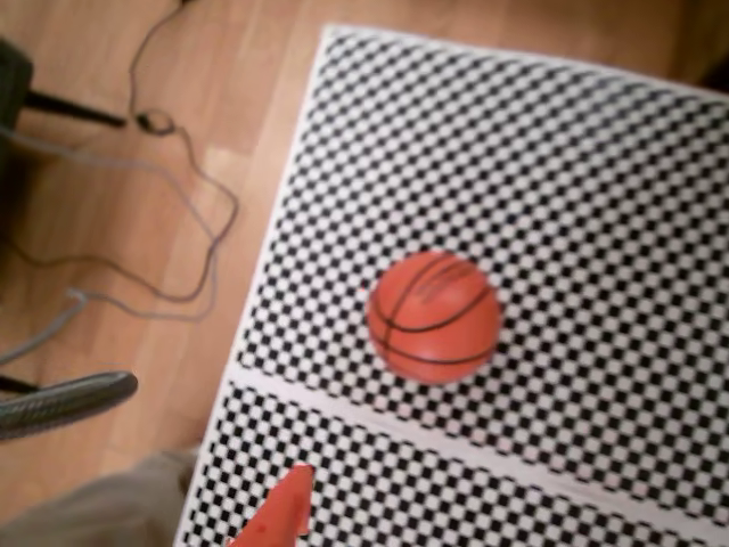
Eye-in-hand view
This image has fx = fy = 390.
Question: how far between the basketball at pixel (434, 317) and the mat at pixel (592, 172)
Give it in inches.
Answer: 5.1 inches

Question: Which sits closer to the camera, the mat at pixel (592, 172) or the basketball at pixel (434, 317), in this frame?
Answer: The basketball

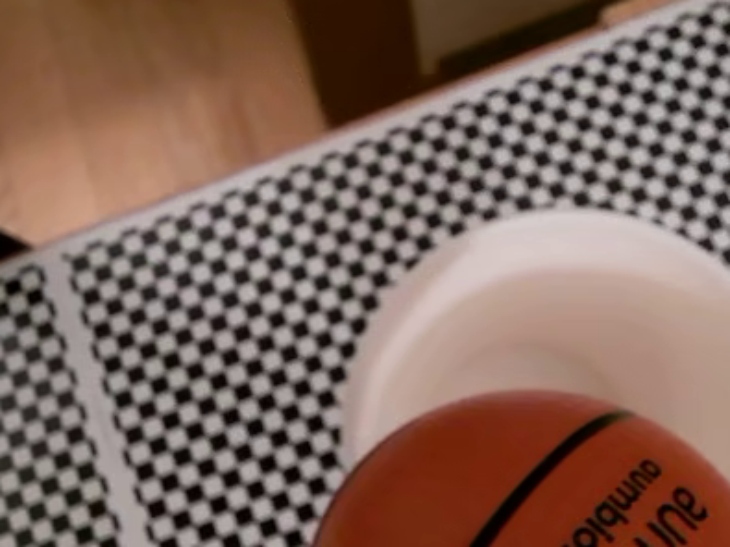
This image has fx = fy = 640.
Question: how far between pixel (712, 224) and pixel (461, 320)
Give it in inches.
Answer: 5.1 inches

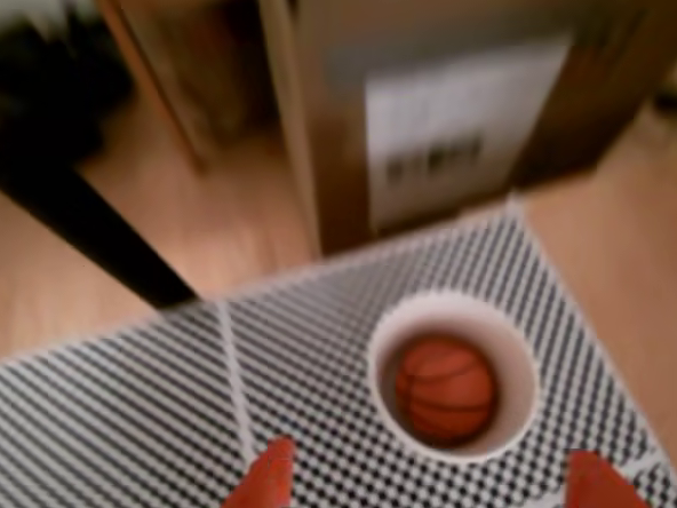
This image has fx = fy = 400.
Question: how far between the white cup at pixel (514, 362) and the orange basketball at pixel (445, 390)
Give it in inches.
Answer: 2.0 inches

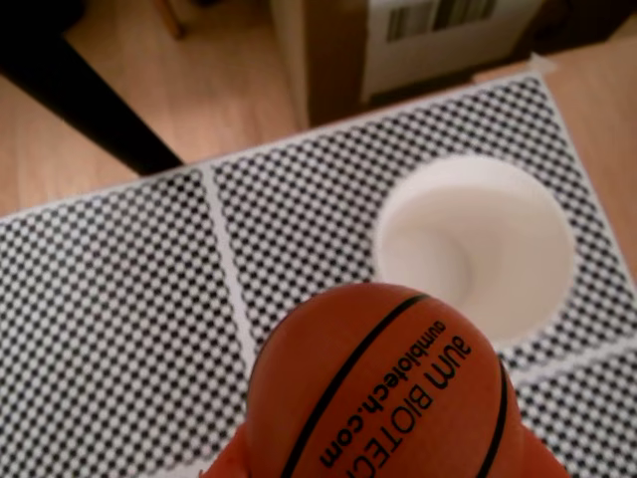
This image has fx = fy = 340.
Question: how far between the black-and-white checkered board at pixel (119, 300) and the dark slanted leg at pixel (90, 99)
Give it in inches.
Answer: 5.6 inches

